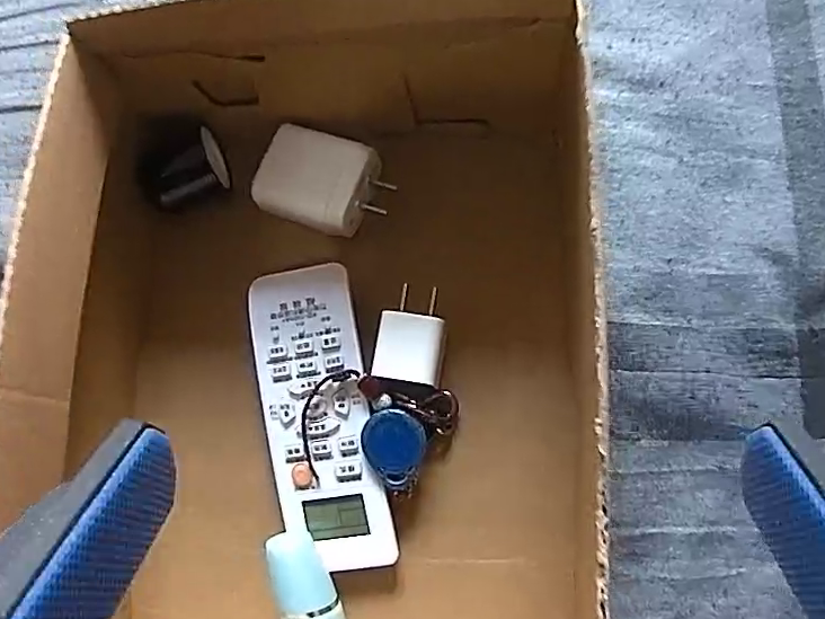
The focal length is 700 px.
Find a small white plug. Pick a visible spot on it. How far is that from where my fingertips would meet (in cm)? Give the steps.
Where the fingertips would meet: at (469, 416), depth ≈ 12.9 cm
Small white plug: at (316, 178), depth ≈ 31.4 cm
Forward = object depth - fingertip depth = 31.4 - 12.9 = 18.5 cm
Right of the fingertips ≈ -6.9 cm
Down from the fingertips ≈ -5.8 cm
Distance = √(forward² + right² + down²) = √(18.5² + (-6.9)² + (-5.8)²) = 20.6 cm
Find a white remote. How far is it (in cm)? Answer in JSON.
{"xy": [303, 326], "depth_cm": 29.3}
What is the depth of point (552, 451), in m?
0.290
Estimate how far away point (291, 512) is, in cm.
27.4
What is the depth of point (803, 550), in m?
0.090
